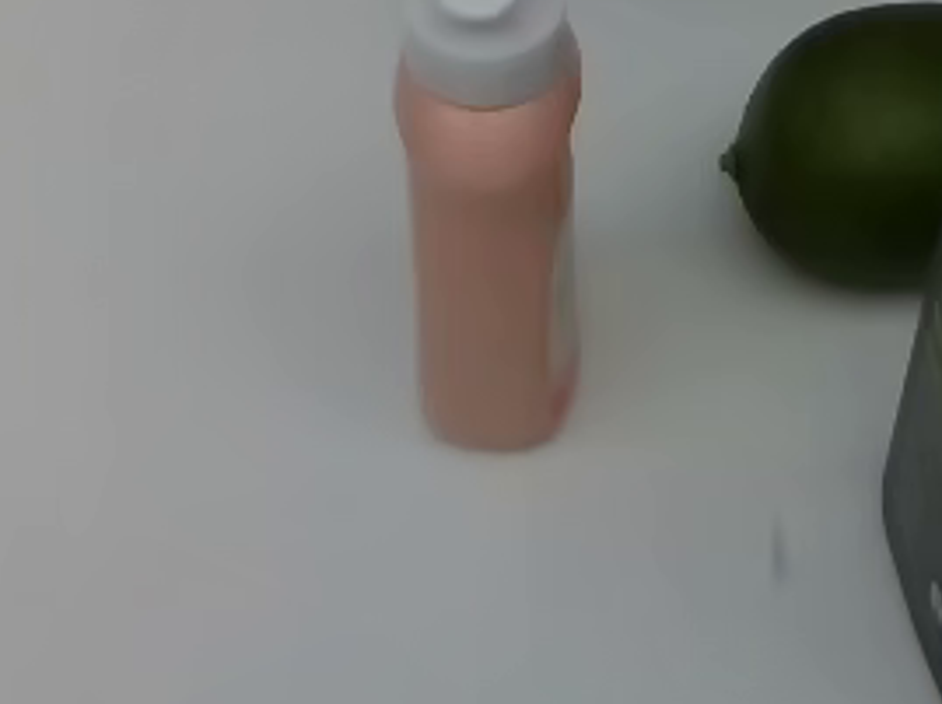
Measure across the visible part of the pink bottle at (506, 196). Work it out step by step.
Physical size ≈ 2.9 cm
Edges: (411, 196), (572, 196)
Size in pixels = 572 - 411 = 161 px
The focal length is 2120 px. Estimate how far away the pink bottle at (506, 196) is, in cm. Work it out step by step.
Distance from the camera = focal length · physical size / size in pixels = 2120 · 2.9 / 161 = 38.2 cm
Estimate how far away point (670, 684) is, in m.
0.406
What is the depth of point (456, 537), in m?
0.425
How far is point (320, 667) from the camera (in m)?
0.407
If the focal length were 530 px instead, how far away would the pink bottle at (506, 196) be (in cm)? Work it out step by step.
Distance from the camera = focal length · physical size / size in pixels = 530 · 2.9 / 161 = 9.5 cm
